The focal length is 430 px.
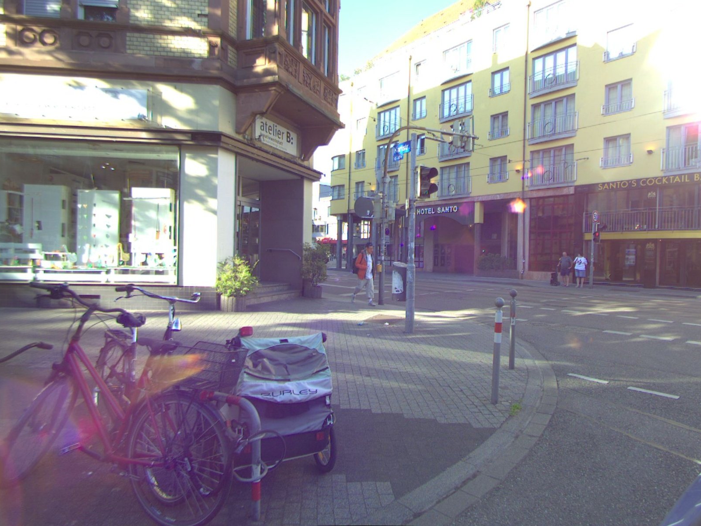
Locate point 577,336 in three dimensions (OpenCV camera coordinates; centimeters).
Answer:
(409, 128, 773)

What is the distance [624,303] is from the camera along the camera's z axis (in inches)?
523

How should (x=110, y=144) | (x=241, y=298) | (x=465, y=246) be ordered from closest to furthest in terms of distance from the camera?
1. (x=241, y=298)
2. (x=110, y=144)
3. (x=465, y=246)

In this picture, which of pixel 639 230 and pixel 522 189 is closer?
pixel 639 230

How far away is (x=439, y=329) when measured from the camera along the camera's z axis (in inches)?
325

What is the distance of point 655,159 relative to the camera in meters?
20.7

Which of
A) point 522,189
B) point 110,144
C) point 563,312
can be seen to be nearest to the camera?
point 110,144

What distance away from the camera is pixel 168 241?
9.24 meters

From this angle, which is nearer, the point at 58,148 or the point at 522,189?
the point at 58,148

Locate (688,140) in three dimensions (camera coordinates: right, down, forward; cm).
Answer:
(1569, -546, 1959)

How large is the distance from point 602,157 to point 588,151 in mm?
881

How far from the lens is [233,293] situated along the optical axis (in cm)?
873

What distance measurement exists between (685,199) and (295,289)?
64.8 feet

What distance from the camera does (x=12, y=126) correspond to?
833cm

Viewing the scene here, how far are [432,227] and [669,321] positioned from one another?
88.2ft

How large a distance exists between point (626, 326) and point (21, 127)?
488 inches

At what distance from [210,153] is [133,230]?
7.81 ft

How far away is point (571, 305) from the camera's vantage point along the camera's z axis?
40.1 feet

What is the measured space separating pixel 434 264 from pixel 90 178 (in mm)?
26596

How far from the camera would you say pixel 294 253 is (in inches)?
476

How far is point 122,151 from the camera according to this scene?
29.4ft

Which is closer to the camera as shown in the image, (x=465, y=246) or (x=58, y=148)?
(x=58, y=148)

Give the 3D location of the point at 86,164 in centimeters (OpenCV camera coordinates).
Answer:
(-704, -254, 1181)
